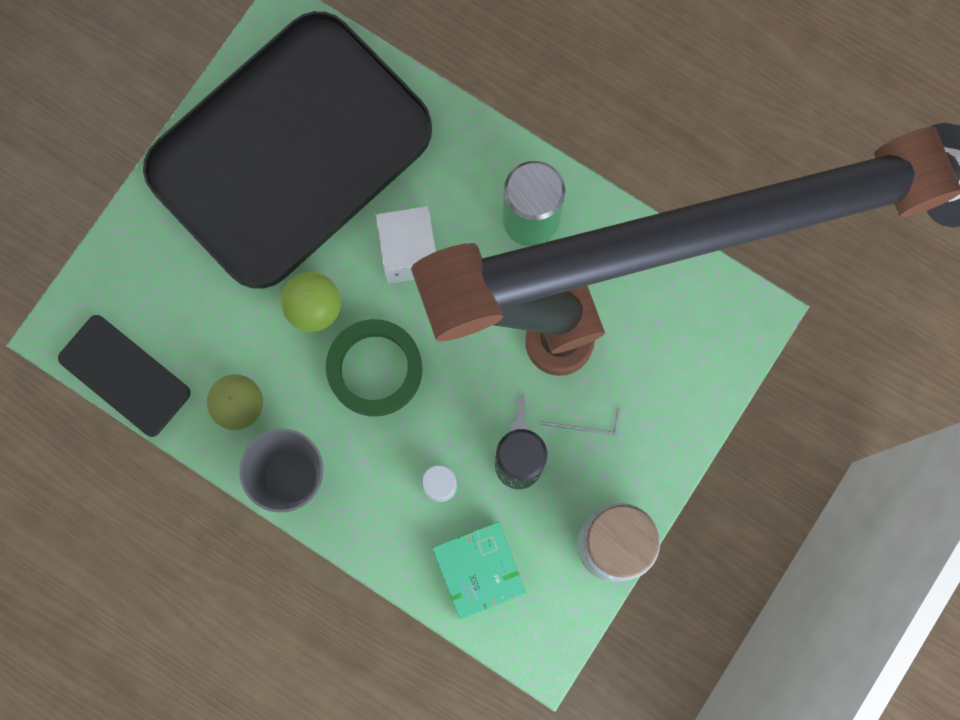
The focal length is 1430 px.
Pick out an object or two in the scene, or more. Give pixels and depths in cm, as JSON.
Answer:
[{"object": "can", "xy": [520, 458], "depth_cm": 146.7}, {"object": "phone", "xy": [124, 375], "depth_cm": 161.0}]

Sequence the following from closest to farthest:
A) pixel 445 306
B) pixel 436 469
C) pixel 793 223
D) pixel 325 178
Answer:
pixel 445 306, pixel 793 223, pixel 436 469, pixel 325 178

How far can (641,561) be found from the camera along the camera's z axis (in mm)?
1463

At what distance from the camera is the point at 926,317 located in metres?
2.262

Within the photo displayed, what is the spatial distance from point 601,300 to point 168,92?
1.017 m

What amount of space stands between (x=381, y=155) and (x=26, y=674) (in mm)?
1053

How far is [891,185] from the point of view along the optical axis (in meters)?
1.276

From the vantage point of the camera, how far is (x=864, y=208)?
127.9 cm

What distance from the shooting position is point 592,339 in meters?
1.466

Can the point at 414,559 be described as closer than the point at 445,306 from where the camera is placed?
No

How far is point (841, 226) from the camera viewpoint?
2.286 meters

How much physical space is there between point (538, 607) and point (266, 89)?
675 mm

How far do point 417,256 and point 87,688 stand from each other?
39.51 inches

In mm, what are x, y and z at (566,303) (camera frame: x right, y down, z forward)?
(84, -55, 1385)

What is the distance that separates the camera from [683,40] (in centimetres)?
233.9

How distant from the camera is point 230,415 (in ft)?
5.109

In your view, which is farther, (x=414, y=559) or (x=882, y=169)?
(x=414, y=559)

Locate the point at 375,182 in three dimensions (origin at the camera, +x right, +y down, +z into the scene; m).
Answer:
(-0.121, -0.205, 1.652)
